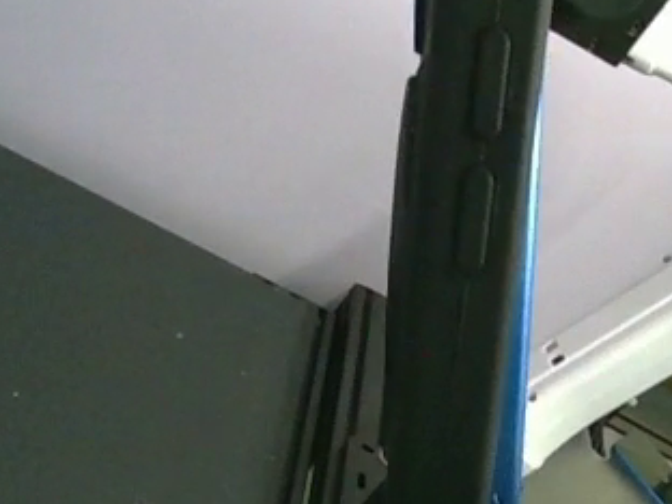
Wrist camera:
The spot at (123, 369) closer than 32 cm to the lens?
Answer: No
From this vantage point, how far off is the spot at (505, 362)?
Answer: ~8.9 cm
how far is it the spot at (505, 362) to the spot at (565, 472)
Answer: ~75.6 cm
